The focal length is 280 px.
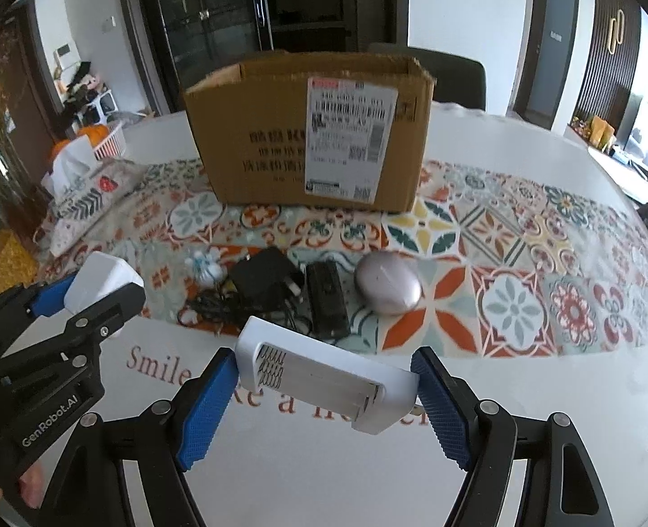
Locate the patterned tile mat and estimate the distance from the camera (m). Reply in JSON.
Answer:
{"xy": [501, 256], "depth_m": 0.259}

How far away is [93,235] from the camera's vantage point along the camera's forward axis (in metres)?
0.33

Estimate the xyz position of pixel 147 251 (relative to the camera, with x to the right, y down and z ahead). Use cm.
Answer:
(-21.9, -1.7, 29.5)

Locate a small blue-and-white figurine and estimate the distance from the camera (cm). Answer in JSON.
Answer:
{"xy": [206, 267], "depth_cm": 23.8}

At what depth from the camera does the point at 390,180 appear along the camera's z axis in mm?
263

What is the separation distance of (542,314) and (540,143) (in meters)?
0.49

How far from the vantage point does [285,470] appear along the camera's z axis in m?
0.16

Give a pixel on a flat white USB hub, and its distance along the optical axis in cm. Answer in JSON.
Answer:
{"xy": [323, 380], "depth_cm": 10.6}

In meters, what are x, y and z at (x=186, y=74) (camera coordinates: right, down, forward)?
(-0.870, -1.212, 1.303)

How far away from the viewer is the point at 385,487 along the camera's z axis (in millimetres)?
144

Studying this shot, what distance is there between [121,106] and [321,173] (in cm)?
204.1

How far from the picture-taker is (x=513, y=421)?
0.06 meters

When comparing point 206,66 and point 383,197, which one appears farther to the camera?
point 206,66

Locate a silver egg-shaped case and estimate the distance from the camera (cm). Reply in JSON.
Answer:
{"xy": [388, 290], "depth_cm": 21.2}

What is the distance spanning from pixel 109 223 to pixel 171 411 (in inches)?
16.61

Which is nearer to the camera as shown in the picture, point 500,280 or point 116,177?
point 500,280

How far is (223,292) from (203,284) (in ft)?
0.07

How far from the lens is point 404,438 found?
166 mm

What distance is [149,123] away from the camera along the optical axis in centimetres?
62.2

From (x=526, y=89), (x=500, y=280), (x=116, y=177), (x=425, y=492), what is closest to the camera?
(x=425, y=492)

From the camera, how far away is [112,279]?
0.12 m
